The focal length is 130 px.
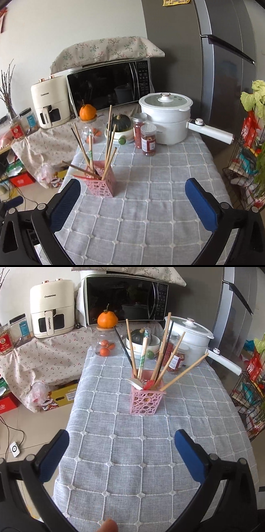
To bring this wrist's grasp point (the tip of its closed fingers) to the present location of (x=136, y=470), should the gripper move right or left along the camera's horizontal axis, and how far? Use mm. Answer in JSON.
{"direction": "right", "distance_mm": 22}

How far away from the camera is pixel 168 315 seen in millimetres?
246

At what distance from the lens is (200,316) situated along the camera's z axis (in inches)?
21.42

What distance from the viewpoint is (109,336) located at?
0.455m

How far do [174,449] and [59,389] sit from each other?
1.998 feet

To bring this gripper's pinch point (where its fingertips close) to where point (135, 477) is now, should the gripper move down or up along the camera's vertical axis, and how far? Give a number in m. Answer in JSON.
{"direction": "down", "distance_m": 0.132}

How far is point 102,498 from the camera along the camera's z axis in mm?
186

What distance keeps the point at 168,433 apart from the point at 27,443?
71.5 centimetres

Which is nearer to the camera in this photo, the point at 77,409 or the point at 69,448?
the point at 69,448

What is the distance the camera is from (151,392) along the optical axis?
26.4 cm

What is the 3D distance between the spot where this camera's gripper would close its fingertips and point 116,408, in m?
0.214

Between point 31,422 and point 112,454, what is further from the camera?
point 31,422

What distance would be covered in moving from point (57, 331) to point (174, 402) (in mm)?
583

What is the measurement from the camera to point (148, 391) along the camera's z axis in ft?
0.862

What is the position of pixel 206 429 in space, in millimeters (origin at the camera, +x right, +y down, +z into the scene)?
(223, 89, 319)

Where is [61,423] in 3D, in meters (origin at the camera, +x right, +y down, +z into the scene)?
(-0.390, 0.137, 0.608)

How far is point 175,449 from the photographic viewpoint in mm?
278

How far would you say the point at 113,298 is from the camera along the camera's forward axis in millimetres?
419

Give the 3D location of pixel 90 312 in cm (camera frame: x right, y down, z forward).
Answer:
(-17.1, -37.2, 42.3)

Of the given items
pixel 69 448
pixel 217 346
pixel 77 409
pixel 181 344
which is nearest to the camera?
pixel 69 448

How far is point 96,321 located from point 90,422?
444 millimetres

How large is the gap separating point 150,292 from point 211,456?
0.694 meters

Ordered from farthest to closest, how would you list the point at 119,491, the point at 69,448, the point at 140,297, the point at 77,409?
the point at 140,297
the point at 77,409
the point at 69,448
the point at 119,491

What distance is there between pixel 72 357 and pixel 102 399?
376 mm

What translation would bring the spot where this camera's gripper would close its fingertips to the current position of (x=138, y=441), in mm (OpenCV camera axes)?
(27, 69, 154)

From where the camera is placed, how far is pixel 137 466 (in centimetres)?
24.3

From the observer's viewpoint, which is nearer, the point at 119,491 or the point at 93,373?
the point at 119,491
